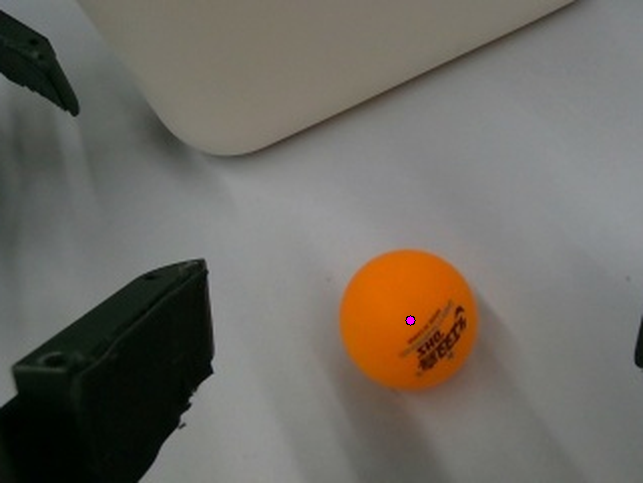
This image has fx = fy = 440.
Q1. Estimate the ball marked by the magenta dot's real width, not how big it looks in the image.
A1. 4 cm

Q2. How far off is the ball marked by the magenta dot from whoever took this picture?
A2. 11 cm

